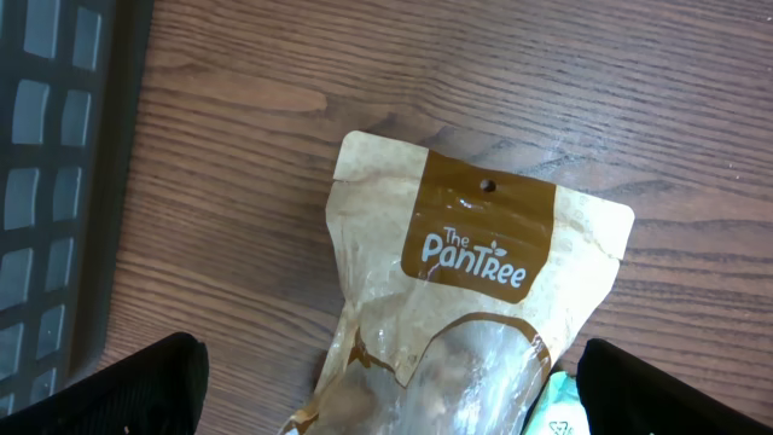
In gripper-forward terms, how far away is the brown PanTree pouch from the tips? Use centimeters. Answer in JSON.
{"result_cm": 8.7}
Would you say the brown PanTree pouch is left or right of the gripper? Answer in JSON.
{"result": "right"}
